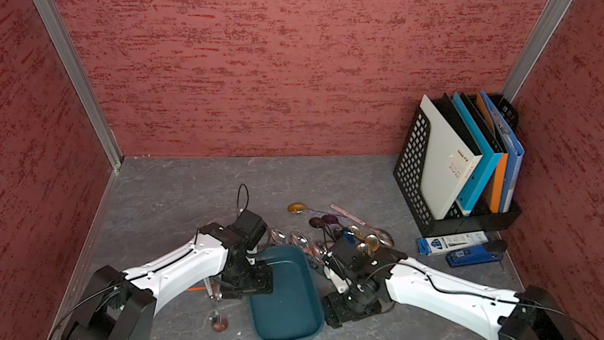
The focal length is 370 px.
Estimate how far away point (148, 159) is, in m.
1.245
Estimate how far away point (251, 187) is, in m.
1.155
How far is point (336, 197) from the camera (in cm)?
113.7
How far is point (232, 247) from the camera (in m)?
0.639
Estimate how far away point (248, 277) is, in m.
0.766
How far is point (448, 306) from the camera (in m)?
0.522
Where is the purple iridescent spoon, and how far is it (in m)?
(327, 219), 1.077 m
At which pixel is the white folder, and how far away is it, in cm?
(449, 159), 87.2 cm
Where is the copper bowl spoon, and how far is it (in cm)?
(220, 323), 86.5 cm
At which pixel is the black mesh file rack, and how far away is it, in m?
(413, 172), 1.067 m
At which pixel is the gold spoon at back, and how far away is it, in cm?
(299, 207), 111.3 cm
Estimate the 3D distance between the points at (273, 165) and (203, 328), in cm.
55.7
